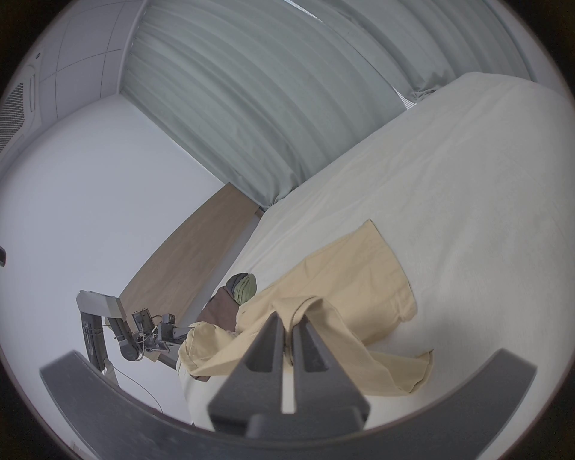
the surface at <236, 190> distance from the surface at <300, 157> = 27.8 inches
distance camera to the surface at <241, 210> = 54.7 inches
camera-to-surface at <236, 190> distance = 56.8 inches
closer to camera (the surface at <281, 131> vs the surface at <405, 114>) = the surface at <405, 114>
